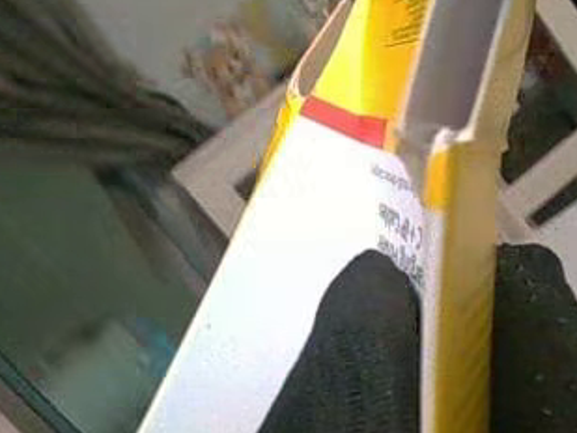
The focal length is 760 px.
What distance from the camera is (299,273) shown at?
0.131m

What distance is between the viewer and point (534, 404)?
0.201 feet

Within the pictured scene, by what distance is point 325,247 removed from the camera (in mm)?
131

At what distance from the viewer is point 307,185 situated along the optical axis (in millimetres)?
140

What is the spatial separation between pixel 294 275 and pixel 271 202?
16mm

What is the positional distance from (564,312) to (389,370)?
0.019 m

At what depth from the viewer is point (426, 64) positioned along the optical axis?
0.230 feet

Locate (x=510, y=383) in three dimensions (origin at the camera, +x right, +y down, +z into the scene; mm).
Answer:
(20, 15, 65)

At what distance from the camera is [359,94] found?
5.61 inches

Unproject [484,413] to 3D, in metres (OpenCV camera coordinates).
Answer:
(0.018, 0.018, 0.066)

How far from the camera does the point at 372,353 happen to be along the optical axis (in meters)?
0.067

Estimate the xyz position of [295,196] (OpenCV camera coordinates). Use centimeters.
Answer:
(0.2, -0.4, 13.9)

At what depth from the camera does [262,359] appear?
0.124m

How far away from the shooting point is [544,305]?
71 mm
